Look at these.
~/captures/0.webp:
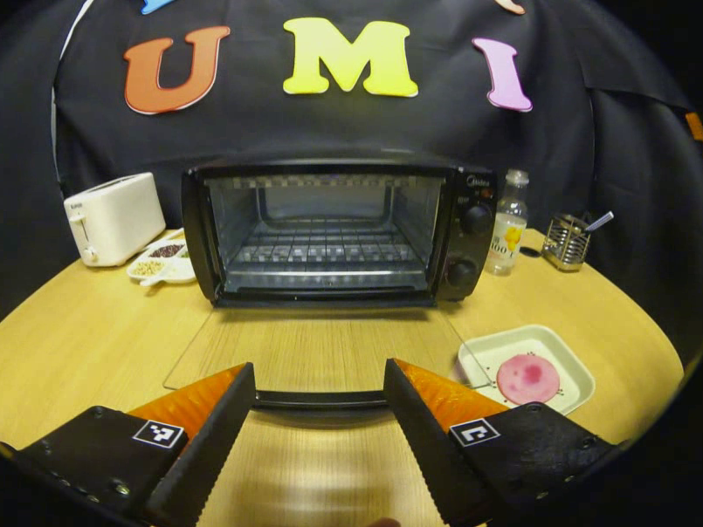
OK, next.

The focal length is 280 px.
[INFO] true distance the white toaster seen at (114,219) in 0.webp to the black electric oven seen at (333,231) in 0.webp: 38.9 centimetres
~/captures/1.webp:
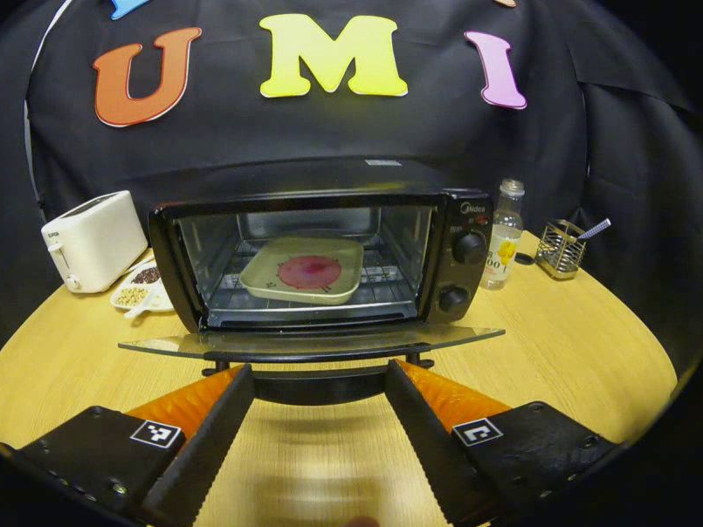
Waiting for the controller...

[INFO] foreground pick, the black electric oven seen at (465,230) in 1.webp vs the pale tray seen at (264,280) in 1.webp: the black electric oven
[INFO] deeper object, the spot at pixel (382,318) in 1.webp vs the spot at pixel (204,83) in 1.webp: the spot at pixel (204,83) in 1.webp
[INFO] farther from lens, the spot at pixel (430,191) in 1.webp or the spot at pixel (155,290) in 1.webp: the spot at pixel (155,290) in 1.webp
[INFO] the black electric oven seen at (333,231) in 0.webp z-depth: 45.5 centimetres
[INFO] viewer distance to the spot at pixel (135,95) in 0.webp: 40.8 centimetres
